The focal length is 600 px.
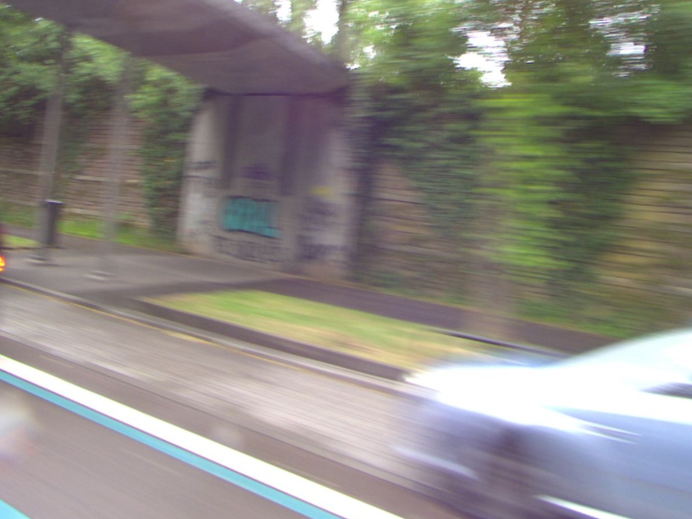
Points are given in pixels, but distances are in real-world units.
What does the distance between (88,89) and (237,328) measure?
58.5 ft

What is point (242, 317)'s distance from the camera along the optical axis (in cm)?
830

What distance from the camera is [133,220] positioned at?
61.3ft

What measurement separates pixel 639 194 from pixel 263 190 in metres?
8.58

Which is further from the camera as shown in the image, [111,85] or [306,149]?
[111,85]

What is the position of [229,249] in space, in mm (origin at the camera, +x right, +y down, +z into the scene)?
(-3065, -263, 15768)

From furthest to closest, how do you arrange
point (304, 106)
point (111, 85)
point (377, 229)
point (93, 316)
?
point (111, 85) → point (304, 106) → point (377, 229) → point (93, 316)

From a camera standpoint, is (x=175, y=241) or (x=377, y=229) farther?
(x=175, y=241)

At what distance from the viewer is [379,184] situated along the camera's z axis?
14267 millimetres

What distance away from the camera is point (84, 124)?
20.7m

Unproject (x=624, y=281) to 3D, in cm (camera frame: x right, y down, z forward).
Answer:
(523, 38, 1133)

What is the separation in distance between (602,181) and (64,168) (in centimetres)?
1748

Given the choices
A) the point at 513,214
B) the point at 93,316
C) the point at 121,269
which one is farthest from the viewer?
the point at 121,269

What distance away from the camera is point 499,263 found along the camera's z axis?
729 cm

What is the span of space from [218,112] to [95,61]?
5.32 meters

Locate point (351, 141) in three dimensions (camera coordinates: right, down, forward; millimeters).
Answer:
(126, -2677, 14065)

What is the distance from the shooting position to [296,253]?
14849 millimetres

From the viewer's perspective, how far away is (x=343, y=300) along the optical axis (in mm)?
11809

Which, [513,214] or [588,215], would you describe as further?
[588,215]

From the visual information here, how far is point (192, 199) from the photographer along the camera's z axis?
55.6 ft

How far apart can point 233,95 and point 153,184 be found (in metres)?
4.26

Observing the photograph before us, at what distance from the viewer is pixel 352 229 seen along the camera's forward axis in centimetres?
1416

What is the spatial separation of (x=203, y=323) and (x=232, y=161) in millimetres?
8691
